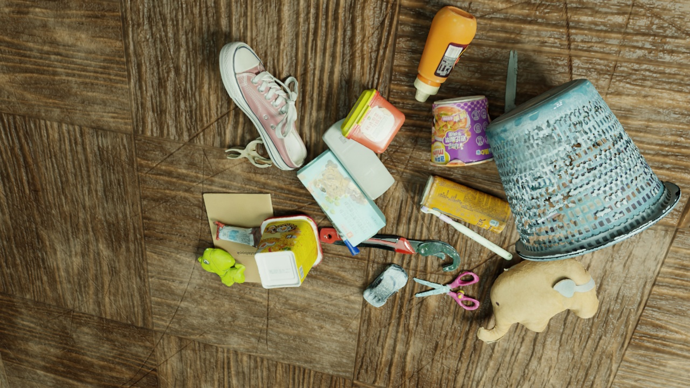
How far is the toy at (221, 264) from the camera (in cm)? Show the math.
Opposite edges: (204, 251), (244, 281)
True span ≈ 10.6 cm
Span in pixels = √((244 - 204)² + (281 - 251)²) = 50 px
Focal length ≈ 490 px
Depth = focal length × true span / span in pixels = 490 × 10.6 / 50 = 103.9 cm
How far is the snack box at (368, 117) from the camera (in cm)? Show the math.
Opposite edges: (379, 92), (348, 138)
True span ≈ 9.3 cm
Span in pixels = √((379 - 348)² + (138 - 92)²) = 55 px
Depth = focal length × true span / span in pixels = 490 × 9.3 / 55 = 82.9 cm
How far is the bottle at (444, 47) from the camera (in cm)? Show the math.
Opposite edges: (471, 13), (415, 99)
True span ≈ 15.8 cm
Span in pixels = √((471 - 415)² + (99 - 13)²) = 103 px
Depth = focal length × true span / span in pixels = 490 × 15.8 / 103 = 75.2 cm
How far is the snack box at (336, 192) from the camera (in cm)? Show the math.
Opposite edges: (314, 158), (371, 237)
True span ≈ 17.7 cm
Span in pixels = √((371 - 314)² + (237 - 158)²) = 97 px
Depth = focal length × true span / span in pixels = 490 × 17.7 / 97 = 89.4 cm
